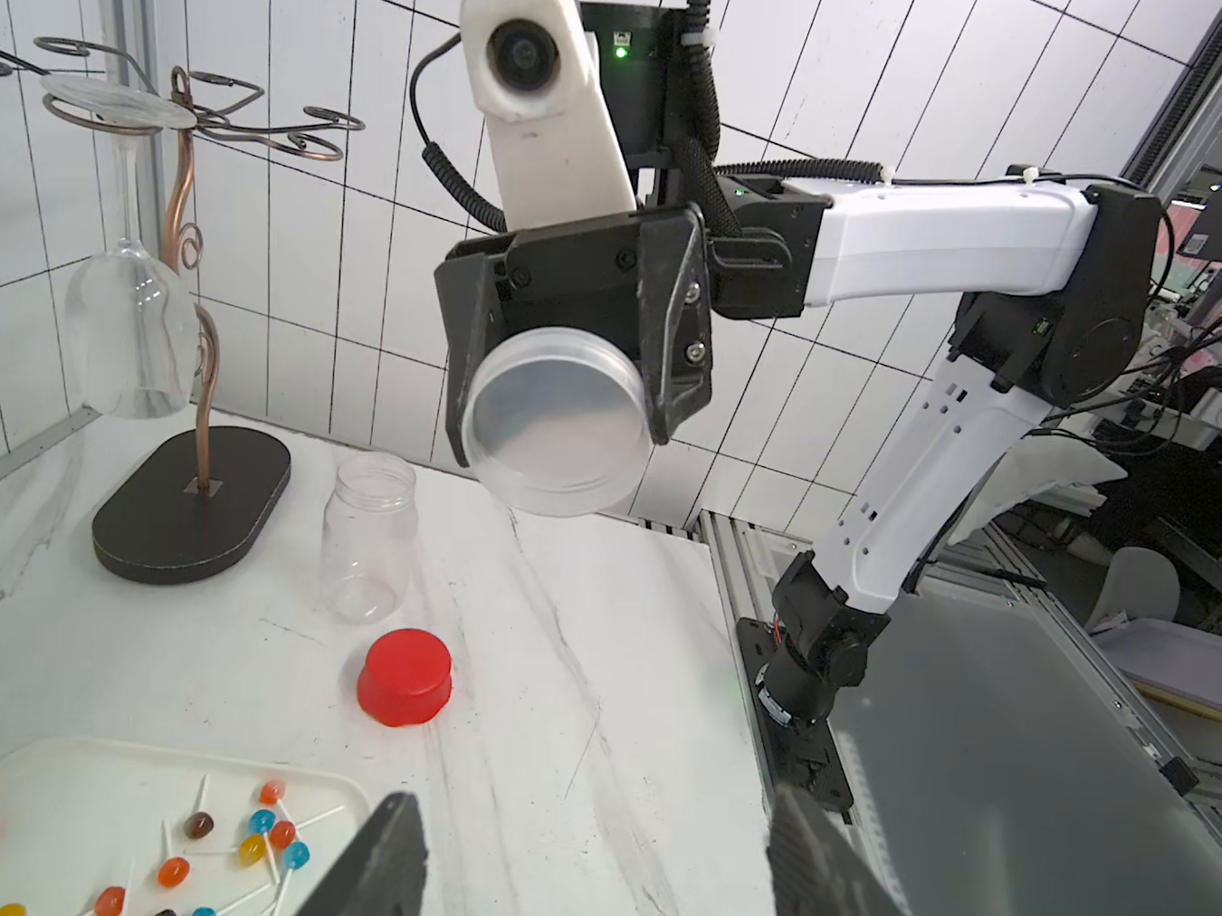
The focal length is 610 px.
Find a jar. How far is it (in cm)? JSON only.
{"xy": [370, 510], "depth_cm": 49.0}
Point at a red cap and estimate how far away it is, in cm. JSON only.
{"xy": [406, 672], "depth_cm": 46.5}
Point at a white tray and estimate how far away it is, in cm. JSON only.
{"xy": [81, 797], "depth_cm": 36.0}
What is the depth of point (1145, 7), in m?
0.562
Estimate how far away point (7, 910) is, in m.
0.304
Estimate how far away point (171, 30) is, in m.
0.593
